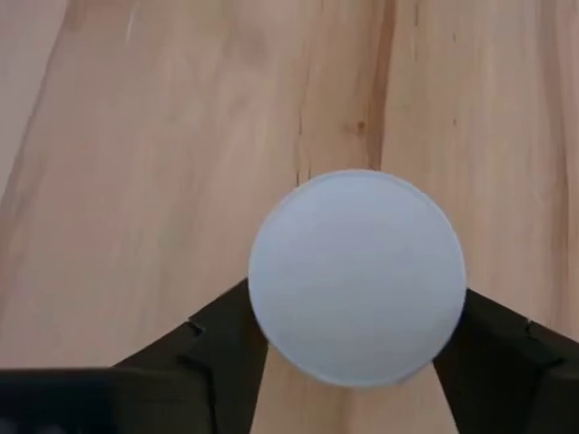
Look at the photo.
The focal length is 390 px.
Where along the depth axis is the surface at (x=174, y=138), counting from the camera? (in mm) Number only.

162

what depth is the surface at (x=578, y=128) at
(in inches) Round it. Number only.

6

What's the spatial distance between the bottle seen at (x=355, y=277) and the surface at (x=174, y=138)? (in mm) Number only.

112

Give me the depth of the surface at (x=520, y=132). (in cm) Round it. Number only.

16

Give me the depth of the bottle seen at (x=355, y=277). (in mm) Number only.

78

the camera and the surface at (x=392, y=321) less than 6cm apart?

No.

